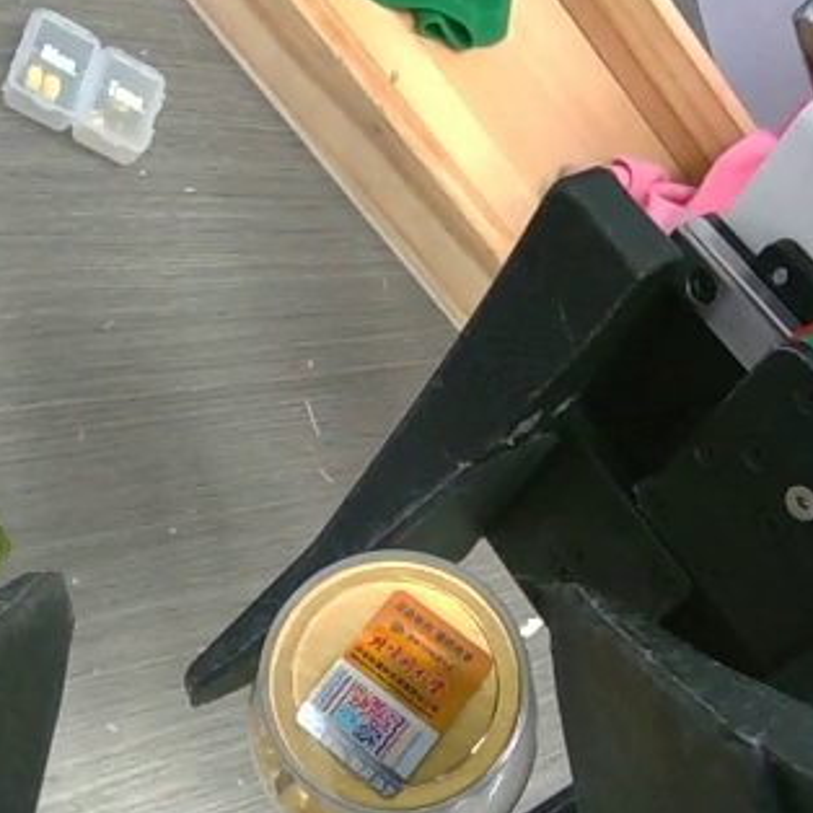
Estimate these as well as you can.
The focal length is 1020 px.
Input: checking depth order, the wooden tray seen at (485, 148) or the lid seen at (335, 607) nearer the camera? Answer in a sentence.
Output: Of the wooden tray seen at (485, 148) and the lid seen at (335, 607), nearest the camera position is the lid.
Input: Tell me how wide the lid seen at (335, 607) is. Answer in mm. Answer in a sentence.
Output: Width-wise, the lid seen at (335, 607) comes in at 39 mm.
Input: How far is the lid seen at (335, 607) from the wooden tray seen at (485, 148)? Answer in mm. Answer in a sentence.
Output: The estimated distance from the wooden tray seen at (485, 148) to the lid seen at (335, 607) is 436 mm.
